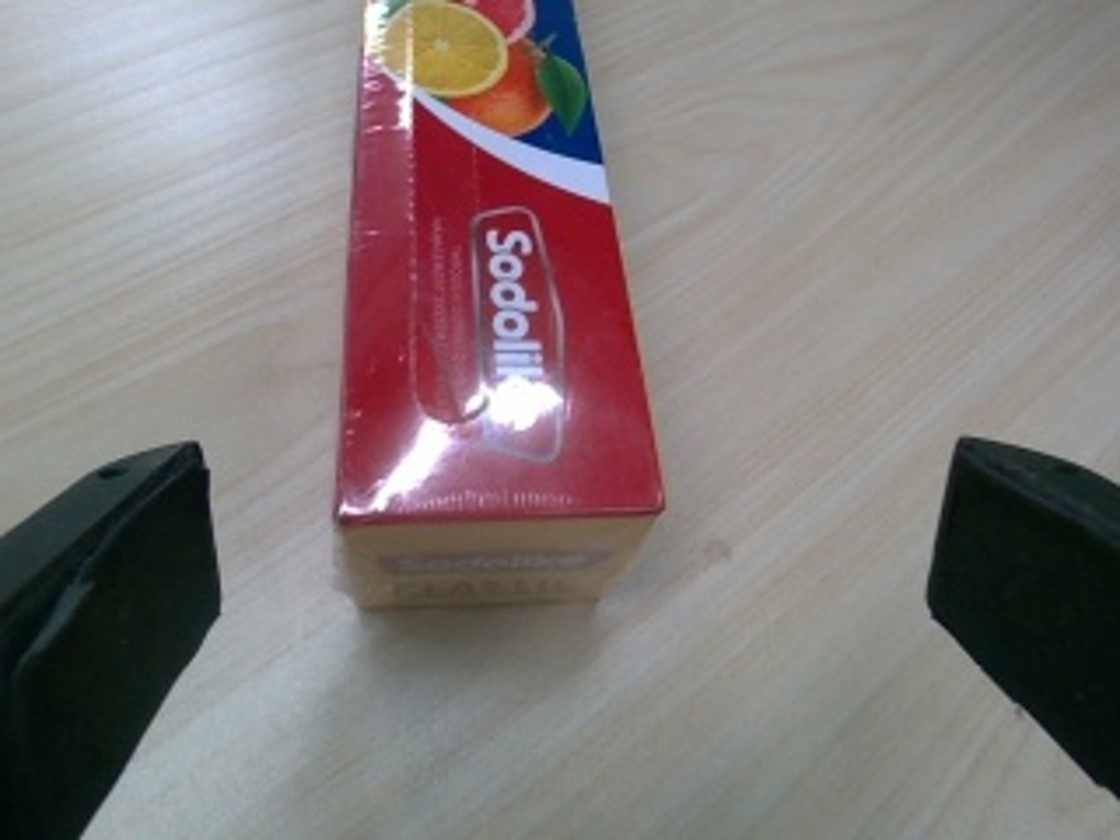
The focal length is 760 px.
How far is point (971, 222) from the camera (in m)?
0.233
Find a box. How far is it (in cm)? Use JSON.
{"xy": [498, 474], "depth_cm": 12.2}
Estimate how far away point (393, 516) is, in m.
0.118
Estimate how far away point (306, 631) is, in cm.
15.7
